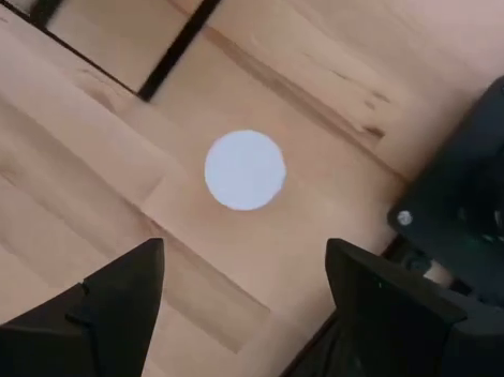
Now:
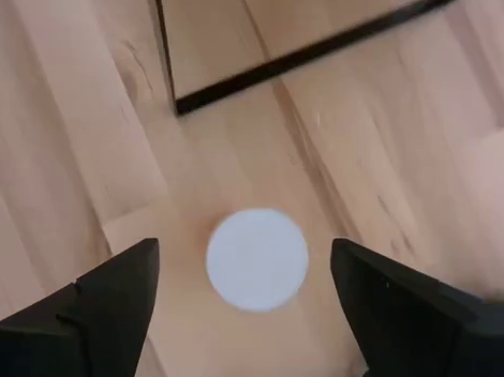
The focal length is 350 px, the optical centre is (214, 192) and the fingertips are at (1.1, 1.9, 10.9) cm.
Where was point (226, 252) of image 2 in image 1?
[221, 175]
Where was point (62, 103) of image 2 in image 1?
[66, 140]
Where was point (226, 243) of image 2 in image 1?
[215, 169]
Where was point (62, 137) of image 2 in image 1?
[81, 164]
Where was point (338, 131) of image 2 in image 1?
[276, 39]
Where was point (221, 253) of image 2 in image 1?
[218, 177]
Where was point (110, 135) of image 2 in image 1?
[110, 143]
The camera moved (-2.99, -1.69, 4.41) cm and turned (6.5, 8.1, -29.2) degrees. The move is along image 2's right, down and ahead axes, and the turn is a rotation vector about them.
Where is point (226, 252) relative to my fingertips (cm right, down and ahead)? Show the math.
Same point in image 1: (221, 175)
Lens distortion: small
Corrected for the turn = (221, 175) rotated by (-6.5, -8.1, 29.2) degrees = (171, 206)
Parallax in x = 171 - 226 = -55 px
Pixels from centre = 171 - 214 = -43 px
Depth = (focal length * move right - pixels from centre * move ahead) / parallax = (350 * (-2.99) - (-43) * 4.41) / (-55) = (-1046.5 - (-189.63)) / (-55) = -856.87 / (-55) = 15.6 cm
Right of the camera = (x - centre x) * depth / focal length = (226 - 214) * 15.6 / 350 = 0.5 cm
Down from the camera = (y - centre y) * depth / focal length = (252 - 192) * 15.6 / 350 = 2.7 cm
From the fingertips = (right, down, depth) - fingertips = (0.5, 2.7, 15.6) - (1.1, 1.9, 10.9) = (-0.6, 0.8, 4.7) cm
Between the fingers? no
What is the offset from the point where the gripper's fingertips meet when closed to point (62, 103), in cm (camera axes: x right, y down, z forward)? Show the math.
Same point in image 1: (66, 140)
Lens distortion: small
Corrected for the turn = (66, 140) rotated by (-6.5, -8.1, 29.2) degrees = (47, 96)
Parallax in x = 47 - 62 = -15 px
Pixels from centre = 47 - 214 = -167 px
Depth = (focal length * move right - pixels from centre * move ahead) / parallax = (350 * (-2.99) - (-167) * 4.41) / (-15) = (-1046.5 - (-736.47)) / (-15) = -310.03 / (-15) = 20.7 cm
Right of the camera = (x - centre x) * depth / focal length = (62 - 214) * 20.7 / 350 = -9.0 cm
Down from the camera = (y - centre y) * depth / focal length = (103 - 192) * 20.7 / 350 = -5.3 cm
From the fingertips = (right, down, depth) - fingertips = (-9.0, -5.3, 20.7) - (1.1, 1.9, 10.9) = (-10.1, -7.2, 9.8) cm
Between the fingers? no
